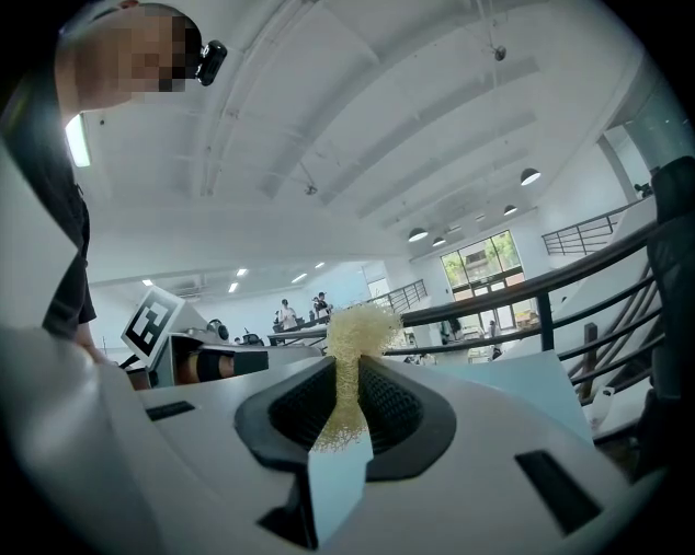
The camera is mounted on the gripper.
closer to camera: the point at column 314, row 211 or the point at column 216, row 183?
point at column 216, row 183

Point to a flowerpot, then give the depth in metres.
not in view

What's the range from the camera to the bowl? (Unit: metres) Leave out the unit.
can't see any bowl

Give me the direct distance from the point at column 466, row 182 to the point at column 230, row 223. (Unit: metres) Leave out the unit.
6.17

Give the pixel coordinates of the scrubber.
column 354, row 332

